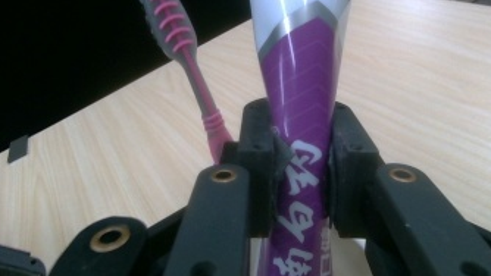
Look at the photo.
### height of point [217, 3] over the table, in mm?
32

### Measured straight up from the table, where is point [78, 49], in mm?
58

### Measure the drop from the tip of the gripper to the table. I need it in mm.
135

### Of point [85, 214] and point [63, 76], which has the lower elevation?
point [85, 214]

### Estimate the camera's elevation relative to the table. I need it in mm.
210

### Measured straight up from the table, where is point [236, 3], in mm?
18

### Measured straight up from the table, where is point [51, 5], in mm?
121

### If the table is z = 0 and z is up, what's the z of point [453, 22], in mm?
0

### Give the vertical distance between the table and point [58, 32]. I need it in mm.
88

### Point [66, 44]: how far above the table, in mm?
71

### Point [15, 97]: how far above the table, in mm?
36

